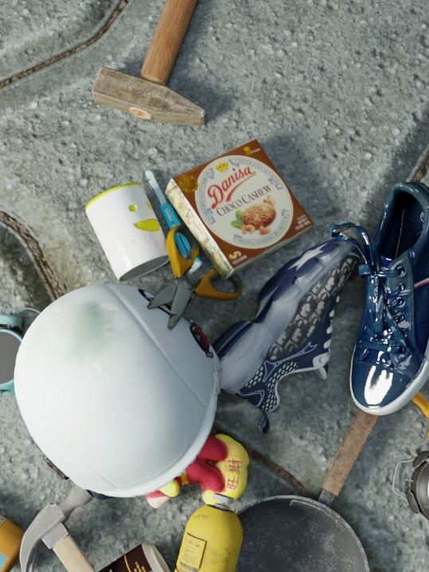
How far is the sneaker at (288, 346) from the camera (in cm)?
94.1
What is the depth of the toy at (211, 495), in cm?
91.8
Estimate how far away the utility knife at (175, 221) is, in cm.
99.6
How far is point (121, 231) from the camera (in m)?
0.917
